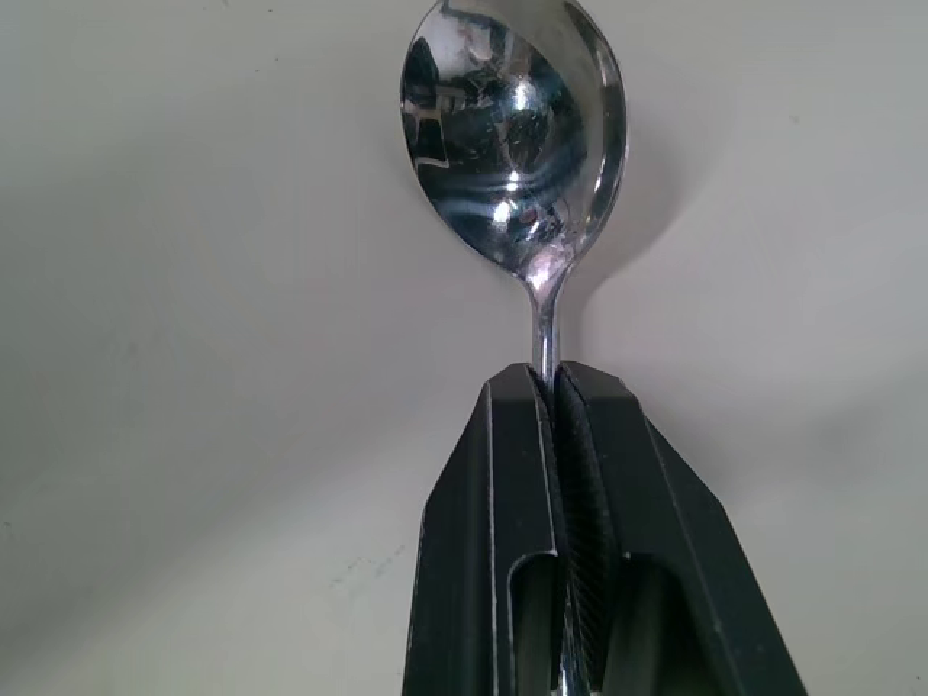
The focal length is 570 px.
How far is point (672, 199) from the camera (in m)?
0.113
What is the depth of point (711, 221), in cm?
11.1
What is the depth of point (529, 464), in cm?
6.8
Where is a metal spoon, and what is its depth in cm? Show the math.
Location: (515, 139)
Edges: (424, 190), (618, 190)
Apparent span = 618 - 424 = 194 px
Actual span ≈ 3.5 cm
Distance = focal length * actual span / apparent span = 570 * 3.5 / 194 = 10.3 cm
